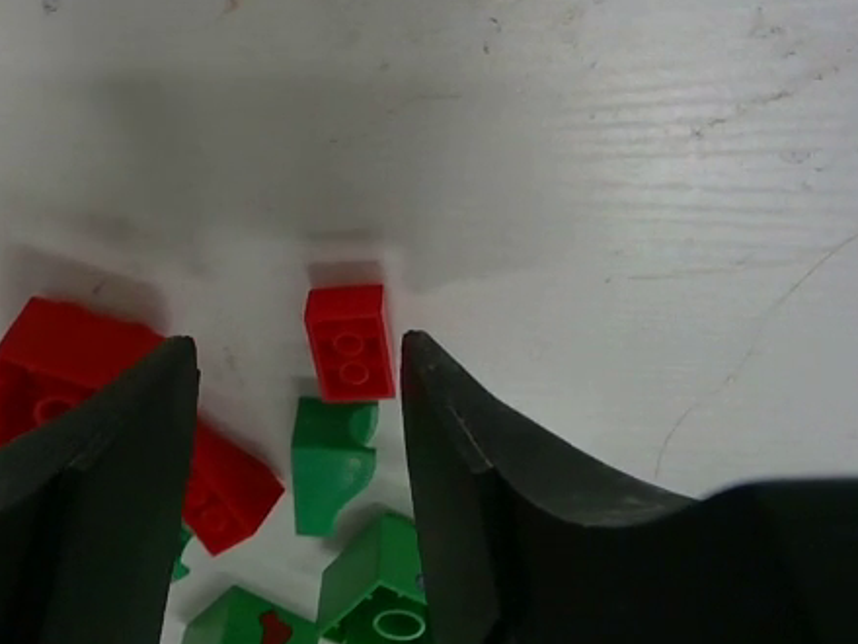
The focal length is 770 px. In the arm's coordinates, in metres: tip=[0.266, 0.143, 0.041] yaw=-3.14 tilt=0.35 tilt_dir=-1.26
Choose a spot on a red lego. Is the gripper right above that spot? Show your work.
Red lego: pixel (346, 317)
Going straight down, the gripper lands at: (306, 314)
Gap right in the image ≈ 0.008 m
Gap up in the image ≈ 0.001 m
Image right, in the arm's axes = (cos(yaw), sin(yaw)) = (cos(-3.14), sin(-3.14)) = (-1.000, -0.002)
Image up, in the arm's axes = (-sin(yaw), cos(yaw)) = (0.002, -1.000)
Move = gap right * image right + gap up * image up = 0.008 * (-1.000, -0.002) + 0.001 * (0.002, -1.000) = (-0.008, -0.001) m
Target = tip + move = (0.266, 0.143) + (-0.008, -0.001) = (0.258, 0.142) m
Length of the move = sqrt((-0.008)^2 + (-0.001)^2) = 0.008 m
Lined up (within 0.02 m)? 0.008 < 0.02, so yes
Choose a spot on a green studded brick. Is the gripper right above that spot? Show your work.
Green studded brick: pixel (371, 605)
Going straight down, the gripper lands at: (306, 314)
Gap right in the image ≈ 0.015 m
Gap up in the image ≈ -0.086 m
Image right, in the arm's axes = (cos(yaw), sin(yaw)) = (cos(-3.14), sin(-3.14)) = (-1.000, -0.002)
Image up, in the arm's axes = (-sin(yaw), cos(yaw)) = (0.002, -1.000)
Move = gap right * image right + gap up * image up = 0.015 * (-1.000, -0.002) + (-0.086) * (0.002, -1.000) = (-0.015, 0.086) m
Target = tip + move = (0.266, 0.143) + (-0.015, 0.086) = (0.251, 0.229) m
Length of the move = sqrt((-0.015)^2 + 0.086^2) = 0.087 m
Lined up (within 0.02 m)? 0.087 >= 0.02, so no
